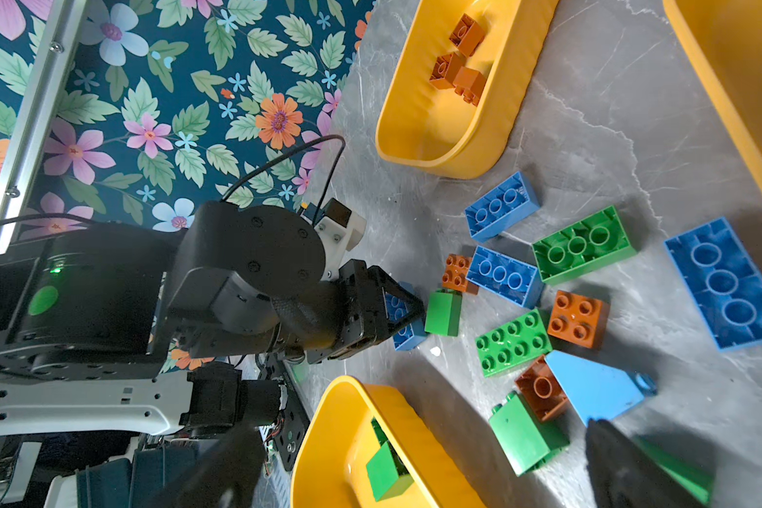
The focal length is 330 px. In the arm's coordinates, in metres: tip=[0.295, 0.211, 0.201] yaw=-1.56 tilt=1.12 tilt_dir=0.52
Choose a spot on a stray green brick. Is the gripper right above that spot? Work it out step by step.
Stray green brick: at (442, 323)
Spot straight below the gripper: (617, 421)
Error right in the image: about -0.130 m
Error up in the image: about 0.080 m
Image right, in the arm's axes = (cos(yaw), sin(yaw)) = (cos(-1.56), sin(-1.56)) = (0.011, -1.000)
Image up, in the arm's axes = (-sin(yaw), cos(yaw)) = (1.000, 0.011)
Move = error right * image right + error up * image up = -0.130 * (0.011, -1.000) + 0.080 * (1.000, 0.011) = (0.079, 0.131) m
Target = tip + move = (0.295, 0.211) + (0.079, 0.131) = (0.374, 0.342) m
Distance to move = sqrt(0.079^2 + 0.131^2) = 0.153 m
Lined up (within 0.02 m)? 0.153 >= 0.02, so no
